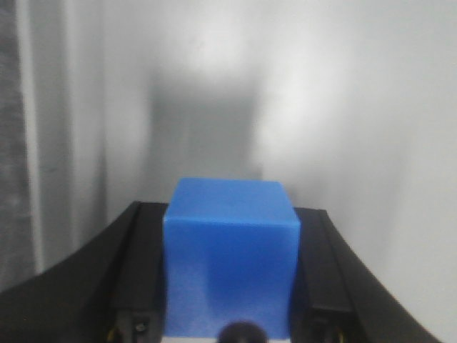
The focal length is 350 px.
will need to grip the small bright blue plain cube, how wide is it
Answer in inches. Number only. 1.3
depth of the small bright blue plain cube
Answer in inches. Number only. 3.4
